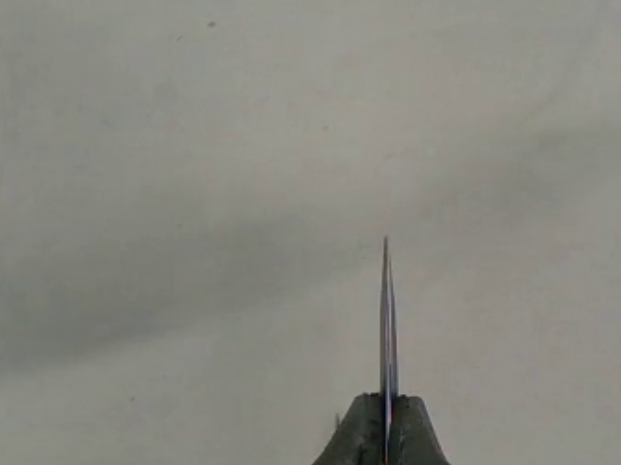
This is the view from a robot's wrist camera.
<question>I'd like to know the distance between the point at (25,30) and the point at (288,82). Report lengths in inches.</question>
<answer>2.3 inches</answer>
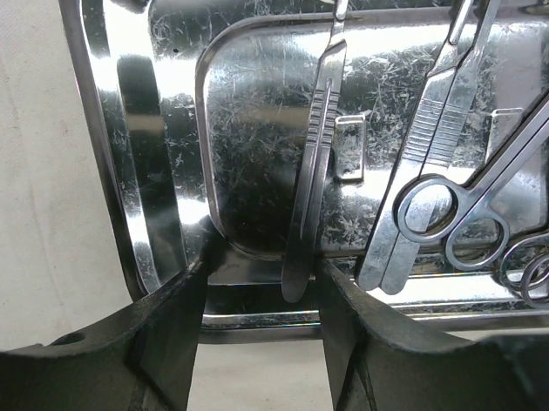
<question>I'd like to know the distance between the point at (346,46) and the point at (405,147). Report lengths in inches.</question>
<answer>1.7 inches</answer>
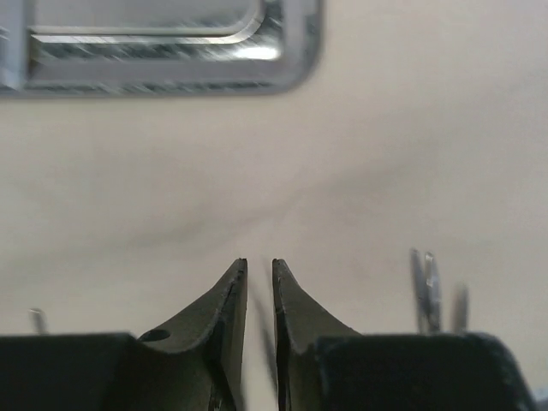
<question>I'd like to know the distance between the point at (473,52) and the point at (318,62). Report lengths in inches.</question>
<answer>4.5 inches</answer>
